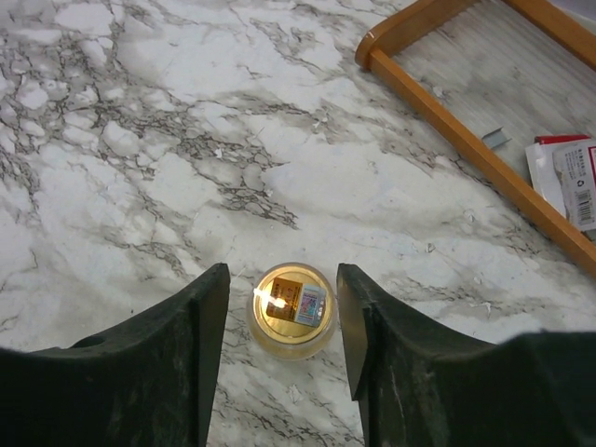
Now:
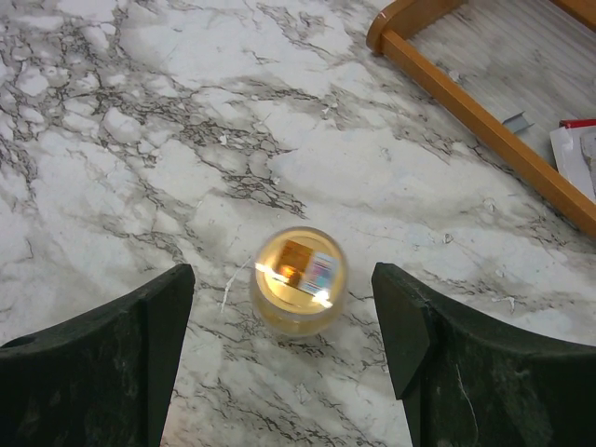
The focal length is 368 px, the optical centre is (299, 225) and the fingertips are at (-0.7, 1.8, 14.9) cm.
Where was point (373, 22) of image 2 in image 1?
[362, 41]
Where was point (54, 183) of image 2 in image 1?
[56, 195]
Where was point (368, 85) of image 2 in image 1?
[356, 100]
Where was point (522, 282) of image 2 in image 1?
[498, 288]
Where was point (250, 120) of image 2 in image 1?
[244, 134]
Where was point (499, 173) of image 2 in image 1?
[479, 186]
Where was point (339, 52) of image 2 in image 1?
[329, 68]
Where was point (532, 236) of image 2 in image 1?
[508, 245]
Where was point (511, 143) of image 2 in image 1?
[488, 159]
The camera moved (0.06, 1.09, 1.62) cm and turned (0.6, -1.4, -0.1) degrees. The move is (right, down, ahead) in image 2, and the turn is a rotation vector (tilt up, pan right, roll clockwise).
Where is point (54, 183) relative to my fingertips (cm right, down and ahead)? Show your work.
In image 1: (56, 195)
Lens distortion: small
Corrected for the turn = (56, 195) rotated by (-0.6, 1.4, 0.1) degrees = (69, 199)
Shift in y = 199 - 183 = 16 px
Pixels from centre = 199 - 225 = -26 px
Depth = (focal length · move down - pixels from centre · move ahead) / shift = (368 · 1.09 - (-26) · 1.62) / 16 = (401.12 - (-42.12)) / 16 = 443.24 / 16 = 27.7 cm
Right of the camera ≈ -18.7 cm
Down from the camera ≈ -3.2 cm
From the fingertips = (right, down, depth) - fingertips = (-18.7, -3.2, 27.7) - (-0.7, 1.8, 14.9) = (-18.0, -5.0, 12.8) cm
Between the fingers? no
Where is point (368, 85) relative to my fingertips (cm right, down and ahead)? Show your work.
In image 1: (356, 100)
Lens distortion: small
Corrected for the turn = (356, 100) rotated by (-0.6, 1.4, 0.1) degrees = (365, 104)
Shift in y = 104 - 85 = 19 px
Pixels from centre = 104 - 225 = -121 px
Depth = (focal length · move down - pixels from centre · move ahead) / shift = (368 · 1.09 - (-121) · 1.62) / 19 = (401.12 - (-196.02)) / 19 = 597.14 / 19 = 31.4 cm
Right of the camera = (x - centre x) · depth / focal length = (368 - 299) · 31.4 / 368 = 5.9 cm
Down from the camera = (y - centre y) · depth / focal length = (85 - 225) · 31.4 / 368 = -11.9 cm
From the fingertips = (right, down, depth) - fingertips = (5.9, -11.9, 31.4) - (-0.7, 1.8, 14.9) = (6.6, -13.7, 16.5) cm
Between the fingers? no
